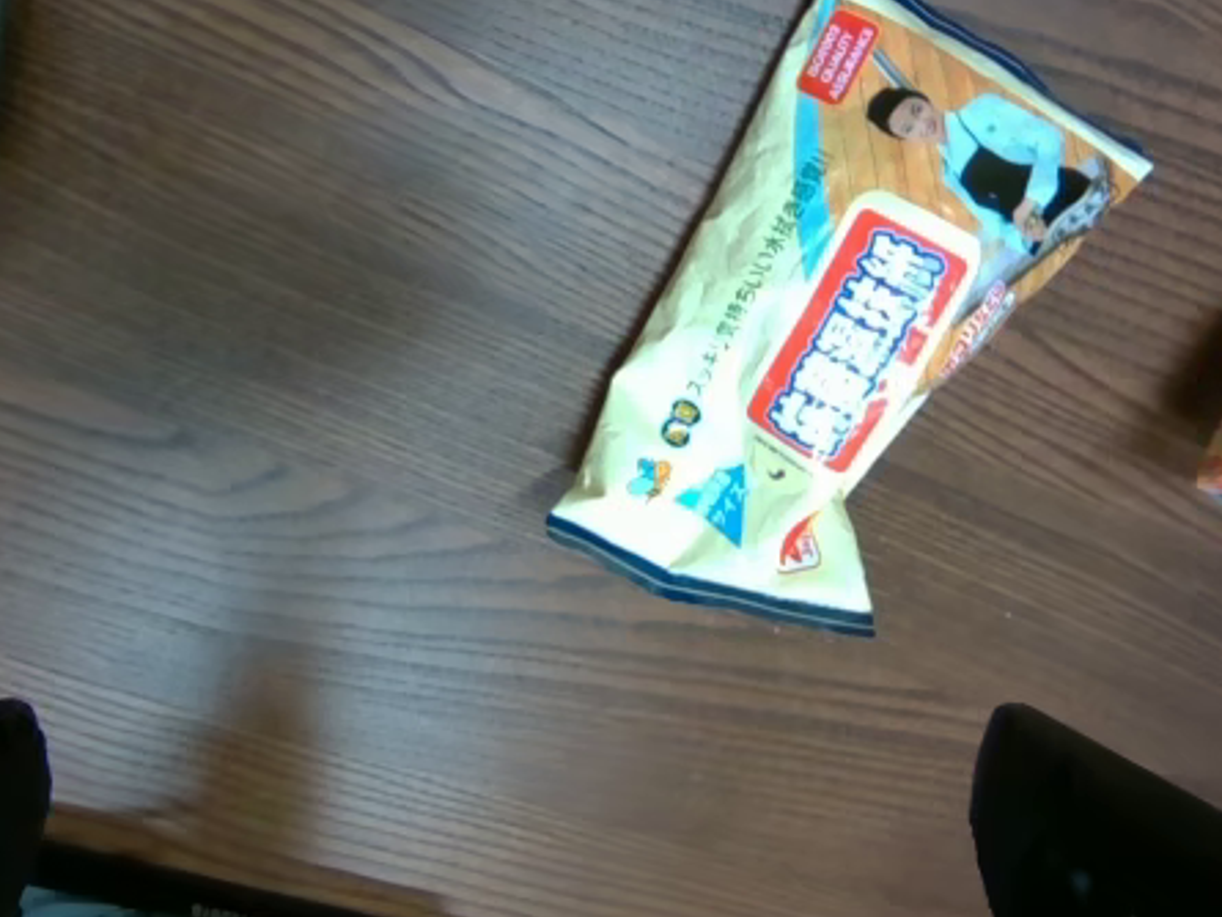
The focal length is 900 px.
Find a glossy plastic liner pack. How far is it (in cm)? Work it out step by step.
Pixel: (918, 188)
Opposite edges: (697, 602), (997, 49)
Span in pixels = √((997 - 697)² + (602 - 49)²) = 629 px
Physical span ≈ 22.6 cm
Depth = focal length · physical span / span in pixels = 900 · 22.6 / 629 = 32.3 cm
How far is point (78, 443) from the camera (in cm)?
32.9
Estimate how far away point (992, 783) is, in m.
0.087
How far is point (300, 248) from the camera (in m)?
0.316
